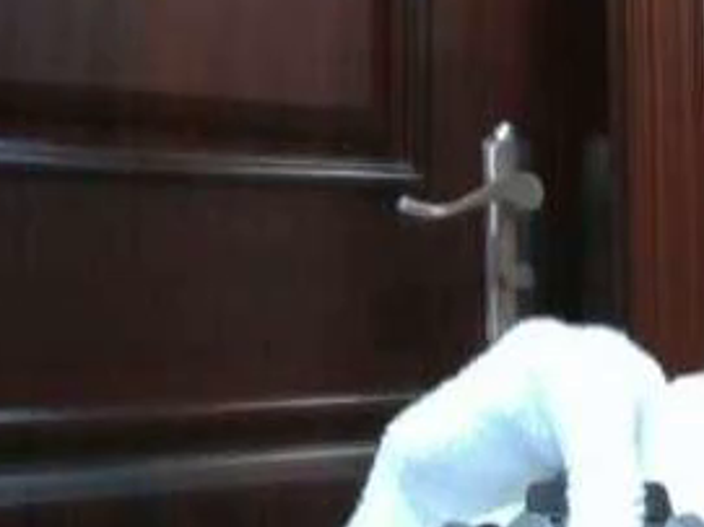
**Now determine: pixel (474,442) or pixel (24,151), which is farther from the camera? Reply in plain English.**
Between pixel (474,442) and pixel (24,151), the one lying at greater depth is pixel (24,151).

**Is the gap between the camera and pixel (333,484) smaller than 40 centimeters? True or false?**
False

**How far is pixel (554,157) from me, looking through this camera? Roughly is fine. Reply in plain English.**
The range from the camera to pixel (554,157) is 69 centimeters.

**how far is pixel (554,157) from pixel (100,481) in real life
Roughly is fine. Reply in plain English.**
The segment joining pixel (100,481) and pixel (554,157) has a length of 38 centimeters.

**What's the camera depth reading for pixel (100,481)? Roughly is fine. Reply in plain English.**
By my estimate, pixel (100,481) is 63 centimeters from the camera.

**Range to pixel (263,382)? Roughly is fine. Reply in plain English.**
Measured from the camera, pixel (263,382) is 65 centimeters away.

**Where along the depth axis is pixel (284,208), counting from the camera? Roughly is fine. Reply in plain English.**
The camera is separated from pixel (284,208) by 66 centimeters.

